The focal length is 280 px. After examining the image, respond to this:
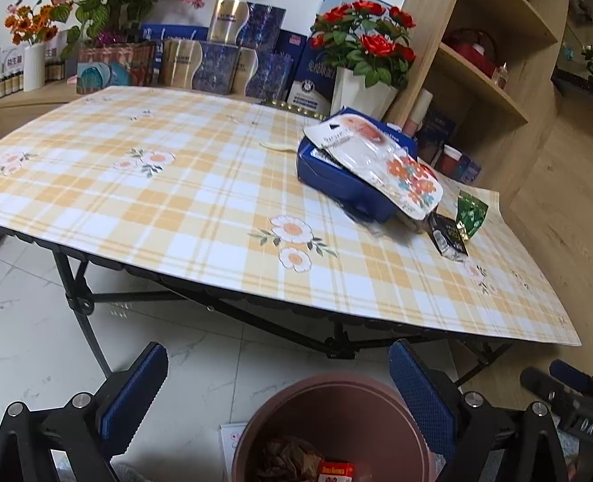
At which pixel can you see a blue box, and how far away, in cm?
(336, 181), 29.2 cm

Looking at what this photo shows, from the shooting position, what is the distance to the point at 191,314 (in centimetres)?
68.0

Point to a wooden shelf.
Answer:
(478, 80)

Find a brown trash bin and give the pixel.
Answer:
[400,407]

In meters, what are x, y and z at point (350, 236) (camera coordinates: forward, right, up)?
(0.270, 0.054, 0.005)

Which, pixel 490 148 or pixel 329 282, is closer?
pixel 329 282

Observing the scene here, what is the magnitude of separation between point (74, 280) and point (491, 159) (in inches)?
45.72

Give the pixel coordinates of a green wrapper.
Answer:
(472, 213)

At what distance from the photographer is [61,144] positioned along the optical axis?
24.0 cm

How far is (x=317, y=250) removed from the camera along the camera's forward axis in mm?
235

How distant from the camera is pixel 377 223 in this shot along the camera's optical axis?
0.312 meters

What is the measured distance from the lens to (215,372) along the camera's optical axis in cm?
58.1

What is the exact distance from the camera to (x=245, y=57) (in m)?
0.712

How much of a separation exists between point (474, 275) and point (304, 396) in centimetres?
27.9

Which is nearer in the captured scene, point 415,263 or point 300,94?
point 415,263

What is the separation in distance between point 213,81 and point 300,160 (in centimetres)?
64.1

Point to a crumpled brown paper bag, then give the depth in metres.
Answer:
(287, 463), 0.361 metres

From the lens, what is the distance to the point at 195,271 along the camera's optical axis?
172mm

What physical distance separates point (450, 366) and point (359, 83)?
38.19 inches

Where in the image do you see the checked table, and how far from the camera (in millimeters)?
(189, 208), 221 millimeters

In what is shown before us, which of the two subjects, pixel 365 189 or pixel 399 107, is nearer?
pixel 365 189

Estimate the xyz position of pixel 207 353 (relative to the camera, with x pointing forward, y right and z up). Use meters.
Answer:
(0.612, -0.219, -0.277)

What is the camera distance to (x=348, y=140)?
304mm
